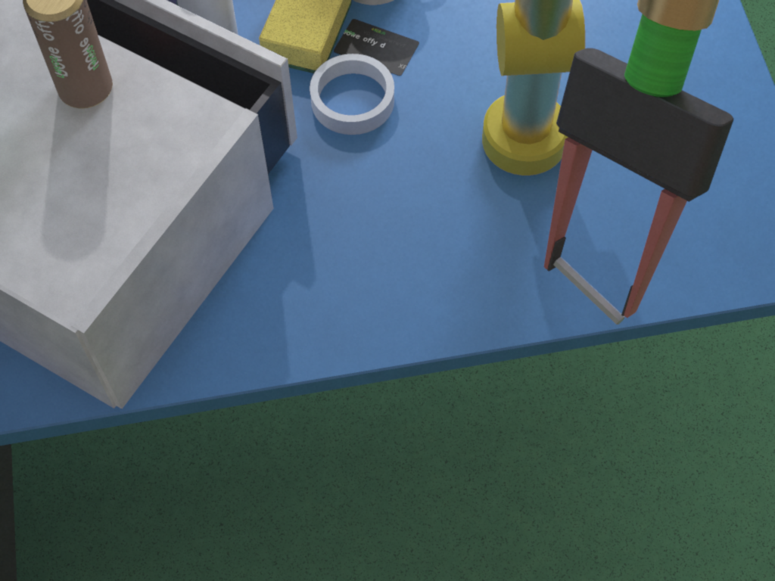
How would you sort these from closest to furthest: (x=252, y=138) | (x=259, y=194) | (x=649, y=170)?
(x=649, y=170), (x=252, y=138), (x=259, y=194)

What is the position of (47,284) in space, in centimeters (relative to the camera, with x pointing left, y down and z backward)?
(30.1, -0.6, -111.2)

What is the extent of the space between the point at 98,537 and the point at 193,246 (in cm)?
109.6

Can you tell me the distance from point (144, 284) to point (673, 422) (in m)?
1.33

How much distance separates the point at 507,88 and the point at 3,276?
1.743 ft

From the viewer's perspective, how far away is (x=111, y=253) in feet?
3.69

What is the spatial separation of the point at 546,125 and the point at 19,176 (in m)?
0.54

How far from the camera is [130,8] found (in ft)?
4.31

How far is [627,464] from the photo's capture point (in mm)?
2203

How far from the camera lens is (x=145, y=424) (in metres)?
2.25

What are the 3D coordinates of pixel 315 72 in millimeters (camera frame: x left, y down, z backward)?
(80, -243, -1400)

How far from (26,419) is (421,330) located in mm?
400

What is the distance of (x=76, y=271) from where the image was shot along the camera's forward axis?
3.667ft

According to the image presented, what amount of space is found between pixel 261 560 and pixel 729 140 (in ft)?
3.73

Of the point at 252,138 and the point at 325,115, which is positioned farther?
the point at 325,115

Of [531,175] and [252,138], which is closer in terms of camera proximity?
[252,138]

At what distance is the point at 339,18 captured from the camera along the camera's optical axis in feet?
4.71

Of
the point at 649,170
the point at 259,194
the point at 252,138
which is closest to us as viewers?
the point at 649,170

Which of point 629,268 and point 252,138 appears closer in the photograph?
point 252,138

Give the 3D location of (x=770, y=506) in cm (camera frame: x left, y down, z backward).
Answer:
(-65.8, 37.2, -216.5)

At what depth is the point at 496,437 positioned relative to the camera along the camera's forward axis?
87.75 inches

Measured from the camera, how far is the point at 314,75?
4.587 feet

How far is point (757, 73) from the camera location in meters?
1.42
